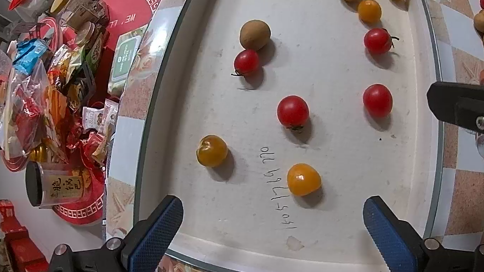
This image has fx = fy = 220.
> In the camera view, which way is the red cherry tomato at (378, 101) from the yellow tomato at (303, 179): left or right?
right
> quick one: does the tray at (234, 232) move right or left to get to the red cherry tomato at (378, 101)?
right
> Is the yellow tomato at (303, 179) slimmer than 1 centimeter?
no
> With respect to the red cherry tomato at (378, 101), does the tray at (234, 232) appear down or up in the frame?
down
